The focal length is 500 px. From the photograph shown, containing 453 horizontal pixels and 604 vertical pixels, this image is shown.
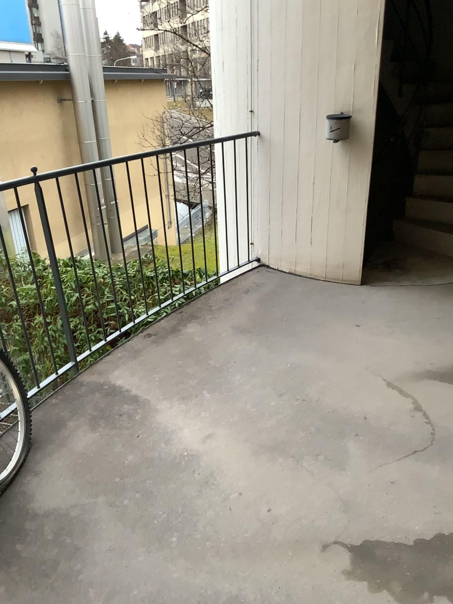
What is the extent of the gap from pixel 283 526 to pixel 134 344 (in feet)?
4.79

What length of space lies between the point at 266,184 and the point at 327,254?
704 mm

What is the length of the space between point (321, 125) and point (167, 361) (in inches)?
74.3

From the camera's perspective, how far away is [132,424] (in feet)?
7.19

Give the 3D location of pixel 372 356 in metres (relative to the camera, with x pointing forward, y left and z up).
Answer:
(2.69, -0.79, -0.33)

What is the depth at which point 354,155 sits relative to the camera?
3.31m

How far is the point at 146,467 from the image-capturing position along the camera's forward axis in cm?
194

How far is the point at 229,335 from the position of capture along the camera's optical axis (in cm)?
295

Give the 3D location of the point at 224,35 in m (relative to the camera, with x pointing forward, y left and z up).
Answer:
(3.74, 0.01, 1.94)

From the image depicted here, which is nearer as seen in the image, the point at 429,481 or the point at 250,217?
the point at 429,481

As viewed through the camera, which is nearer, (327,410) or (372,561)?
(372,561)

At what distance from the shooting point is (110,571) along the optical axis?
5.02 feet

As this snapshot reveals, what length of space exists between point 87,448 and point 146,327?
1072 millimetres

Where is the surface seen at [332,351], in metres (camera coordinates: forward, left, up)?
(2.75, -0.59, -0.31)

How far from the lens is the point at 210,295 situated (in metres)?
3.53

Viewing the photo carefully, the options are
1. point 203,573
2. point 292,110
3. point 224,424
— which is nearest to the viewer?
point 203,573

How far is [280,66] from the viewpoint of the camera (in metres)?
3.36

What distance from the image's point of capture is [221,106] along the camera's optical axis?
12.9 feet

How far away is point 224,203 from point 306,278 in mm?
991

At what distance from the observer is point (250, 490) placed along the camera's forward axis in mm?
1820

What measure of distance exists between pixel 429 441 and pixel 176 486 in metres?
1.03

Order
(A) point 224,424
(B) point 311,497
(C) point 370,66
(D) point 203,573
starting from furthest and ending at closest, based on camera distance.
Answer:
(C) point 370,66 > (A) point 224,424 > (B) point 311,497 > (D) point 203,573
